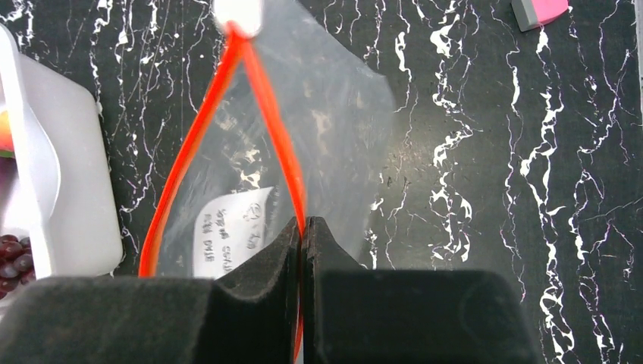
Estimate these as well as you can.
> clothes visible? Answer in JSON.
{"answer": false}
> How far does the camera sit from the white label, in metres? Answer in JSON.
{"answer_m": 0.433}
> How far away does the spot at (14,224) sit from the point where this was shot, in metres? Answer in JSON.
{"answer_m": 0.459}
